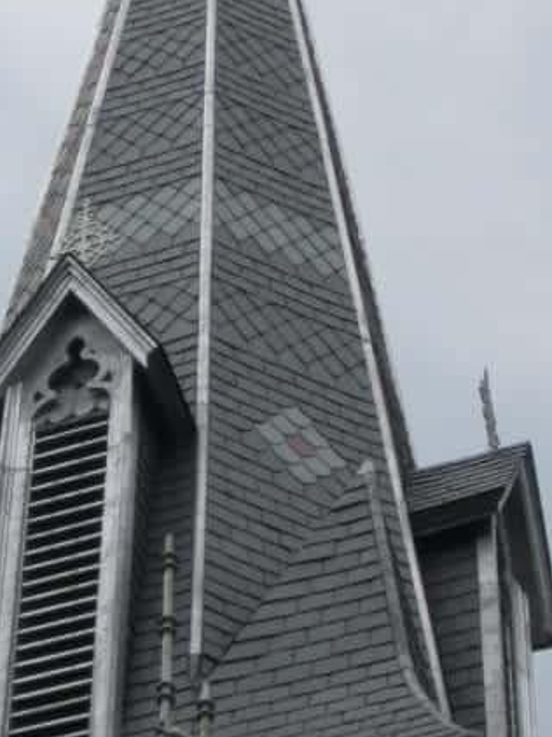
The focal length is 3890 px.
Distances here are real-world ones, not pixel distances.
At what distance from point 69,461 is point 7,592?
139 cm

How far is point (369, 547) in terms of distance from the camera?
2618cm

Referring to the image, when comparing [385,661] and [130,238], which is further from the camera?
[130,238]

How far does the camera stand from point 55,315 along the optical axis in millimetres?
28684

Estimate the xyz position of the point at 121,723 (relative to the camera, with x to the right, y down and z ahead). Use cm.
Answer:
(-100, 230, 2510)

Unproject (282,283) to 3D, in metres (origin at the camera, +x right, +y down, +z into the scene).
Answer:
(0.05, -0.66, 30.06)

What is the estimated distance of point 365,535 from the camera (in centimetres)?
2631

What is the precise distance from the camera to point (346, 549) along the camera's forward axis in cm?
2623

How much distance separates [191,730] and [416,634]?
2356 millimetres

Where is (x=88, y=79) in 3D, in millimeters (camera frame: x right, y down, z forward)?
(-1646, -2534, 34034)

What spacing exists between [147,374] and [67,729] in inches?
138

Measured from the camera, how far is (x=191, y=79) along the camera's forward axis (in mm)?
32685

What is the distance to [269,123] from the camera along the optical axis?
32454 millimetres

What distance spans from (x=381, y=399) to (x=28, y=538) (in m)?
3.40

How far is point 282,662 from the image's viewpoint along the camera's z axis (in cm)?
2513

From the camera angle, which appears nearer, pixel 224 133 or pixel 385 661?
pixel 385 661

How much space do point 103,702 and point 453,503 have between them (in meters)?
4.13

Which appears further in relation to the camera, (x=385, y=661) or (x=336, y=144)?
(x=336, y=144)

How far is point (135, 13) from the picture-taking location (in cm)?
3436

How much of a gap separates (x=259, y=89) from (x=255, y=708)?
31.1 ft

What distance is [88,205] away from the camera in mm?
31081
